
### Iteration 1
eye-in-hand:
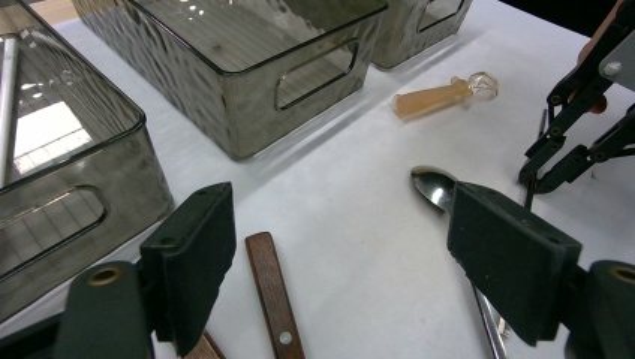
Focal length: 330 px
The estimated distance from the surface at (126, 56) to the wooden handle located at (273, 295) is 24.3 cm.
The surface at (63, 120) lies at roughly 23.7 cm from the camera.
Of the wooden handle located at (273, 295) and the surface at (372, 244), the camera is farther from the surface at (372, 244).
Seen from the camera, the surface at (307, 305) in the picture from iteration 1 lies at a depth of 18.0 cm.
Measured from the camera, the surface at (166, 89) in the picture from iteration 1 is 24.9 cm away.

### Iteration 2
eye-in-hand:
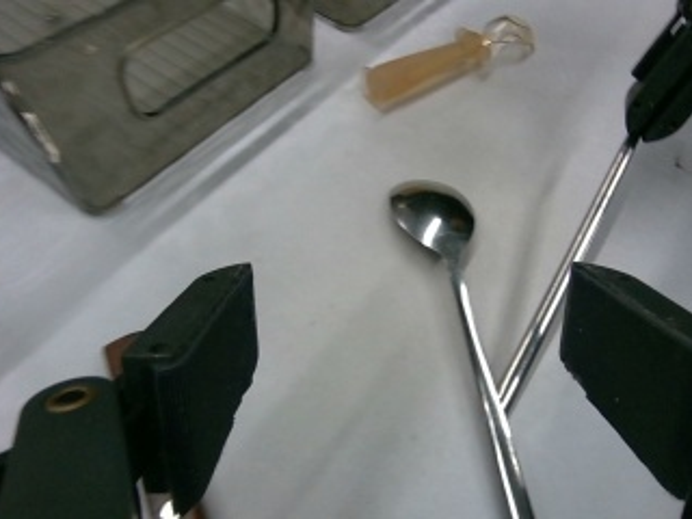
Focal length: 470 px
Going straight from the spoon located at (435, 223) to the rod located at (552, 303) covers 5.9 cm.

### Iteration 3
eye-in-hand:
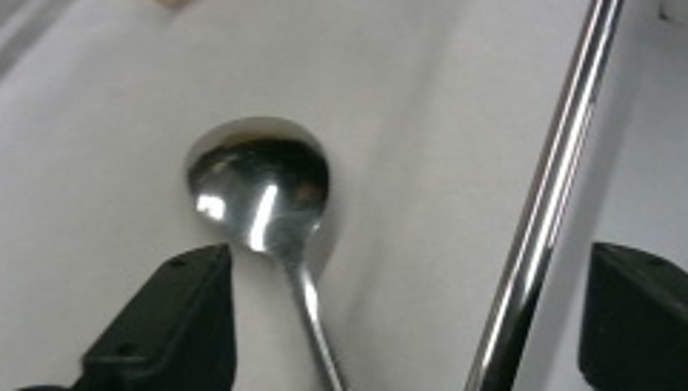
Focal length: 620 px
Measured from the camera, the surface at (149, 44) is 19.4 cm away.
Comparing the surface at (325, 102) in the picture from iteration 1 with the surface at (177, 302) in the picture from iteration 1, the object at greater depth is the surface at (325, 102) in the picture from iteration 1.

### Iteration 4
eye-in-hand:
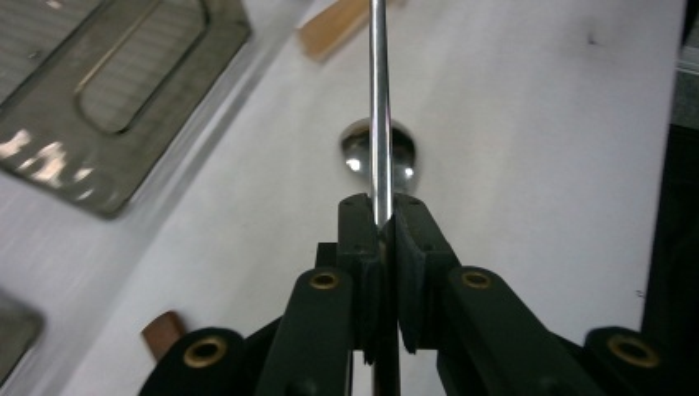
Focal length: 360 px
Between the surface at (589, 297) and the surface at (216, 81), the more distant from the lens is the surface at (216, 81).
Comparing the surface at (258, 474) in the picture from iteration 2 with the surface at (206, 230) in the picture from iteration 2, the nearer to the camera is the surface at (258, 474) in the picture from iteration 2.
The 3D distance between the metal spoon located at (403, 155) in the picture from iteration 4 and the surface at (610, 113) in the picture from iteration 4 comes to 11.6 cm.

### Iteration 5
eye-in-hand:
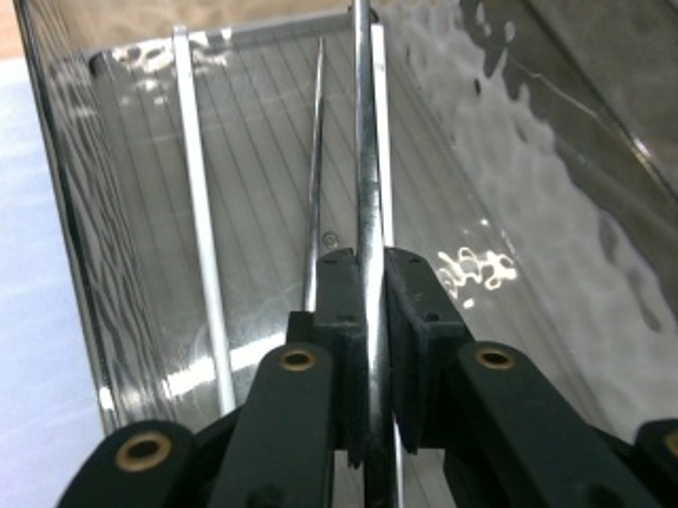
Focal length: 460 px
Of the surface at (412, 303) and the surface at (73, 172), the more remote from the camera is the surface at (73, 172).
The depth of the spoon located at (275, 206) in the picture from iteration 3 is 15.7 cm.
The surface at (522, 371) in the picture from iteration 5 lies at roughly 6.8 cm from the camera.
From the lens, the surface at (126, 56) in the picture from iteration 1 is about 27.7 cm away.
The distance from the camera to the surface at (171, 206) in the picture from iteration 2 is 20.9 cm.
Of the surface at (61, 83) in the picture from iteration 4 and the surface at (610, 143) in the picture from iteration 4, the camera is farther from the surface at (610, 143) in the picture from iteration 4.
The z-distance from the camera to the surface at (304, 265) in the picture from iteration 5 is 18.4 cm.
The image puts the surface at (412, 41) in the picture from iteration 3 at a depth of 20.0 cm.
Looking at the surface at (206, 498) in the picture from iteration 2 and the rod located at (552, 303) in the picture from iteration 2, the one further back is the rod located at (552, 303) in the picture from iteration 2.
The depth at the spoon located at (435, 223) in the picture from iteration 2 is 20.1 cm.
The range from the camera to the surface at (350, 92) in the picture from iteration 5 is 22.4 cm.
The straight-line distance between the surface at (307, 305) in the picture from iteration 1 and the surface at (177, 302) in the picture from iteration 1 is 12.5 cm.
